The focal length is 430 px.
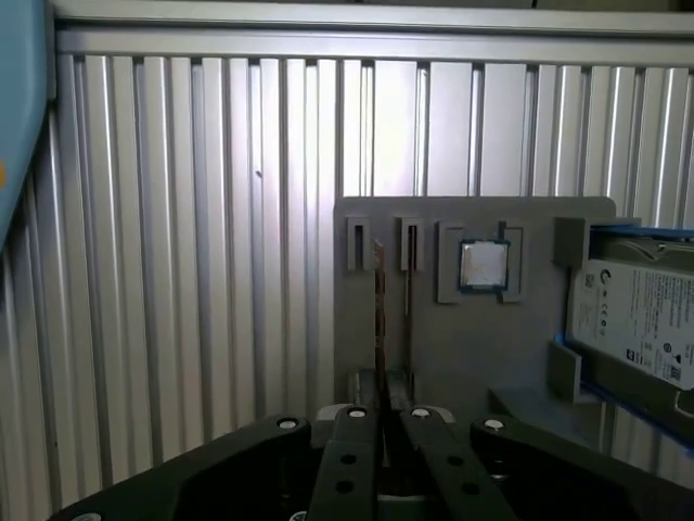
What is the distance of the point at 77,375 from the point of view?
12.48 inches

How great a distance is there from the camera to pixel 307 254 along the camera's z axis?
1.023 feet

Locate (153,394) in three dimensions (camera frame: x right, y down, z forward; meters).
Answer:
(-0.147, 0.097, 0.321)

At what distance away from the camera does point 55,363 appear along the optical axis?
315 millimetres

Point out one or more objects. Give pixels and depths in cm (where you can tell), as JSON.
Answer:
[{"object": "ram", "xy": [380, 315]}, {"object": "grey holder", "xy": [455, 358], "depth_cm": 31.6}, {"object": "square processor chip", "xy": [483, 265], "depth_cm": 29.7}]

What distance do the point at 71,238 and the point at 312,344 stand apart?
0.623ft

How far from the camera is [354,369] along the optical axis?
315mm

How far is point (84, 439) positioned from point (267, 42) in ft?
1.05

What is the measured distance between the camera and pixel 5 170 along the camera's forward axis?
264mm

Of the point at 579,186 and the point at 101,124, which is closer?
the point at 101,124

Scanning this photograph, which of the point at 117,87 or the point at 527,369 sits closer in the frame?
the point at 117,87

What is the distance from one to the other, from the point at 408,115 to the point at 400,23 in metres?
0.06

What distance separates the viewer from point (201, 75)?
294mm

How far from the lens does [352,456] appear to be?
0.09 metres

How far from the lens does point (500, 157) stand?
0.31 m

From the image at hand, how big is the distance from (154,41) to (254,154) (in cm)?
9.9

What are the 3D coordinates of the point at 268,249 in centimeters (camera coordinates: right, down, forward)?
(-5.8, -1.2, 31.0)
